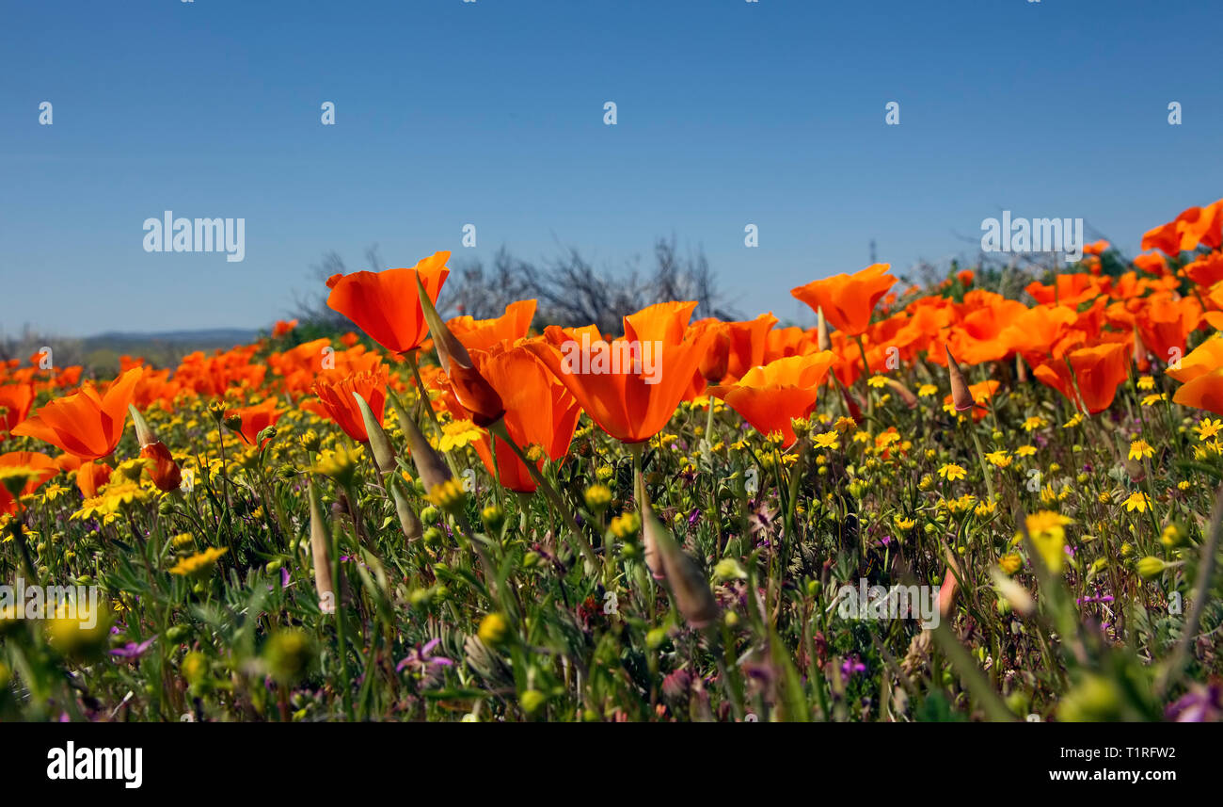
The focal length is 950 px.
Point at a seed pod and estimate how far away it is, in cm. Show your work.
Pixel: (321, 554)
Edges: (312, 481), (328, 612)
Size in pixels = √((328 - 312)² + (612 - 481)²) = 132 px
Physical size ≈ 3.7 cm
Distance from the camera = focal length × physical size / size in pixels = 950 × 3.7 / 132 = 26.6 cm
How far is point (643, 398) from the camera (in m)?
0.270
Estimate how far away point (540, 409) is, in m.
0.290
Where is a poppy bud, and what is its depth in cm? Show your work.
Pixel: (461, 367)
Edges: (416, 277), (492, 423)
Size in pixels = √((492 - 416)² + (423 - 277)²) = 165 px
Physical size ≈ 4.6 cm
Distance from the camera = focal length × physical size / size in pixels = 950 × 4.6 / 165 = 26.5 cm
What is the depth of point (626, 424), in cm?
27.4
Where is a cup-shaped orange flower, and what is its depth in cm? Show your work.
Pixel: (627, 369)
Edges: (557, 376), (704, 354)
Size in pixels = √((704 - 557)² + (376 - 354)²) = 149 px
Physical size ≈ 4.2 cm
Distance from the camera = focal length × physical size / size in pixels = 950 × 4.2 / 149 = 26.8 cm
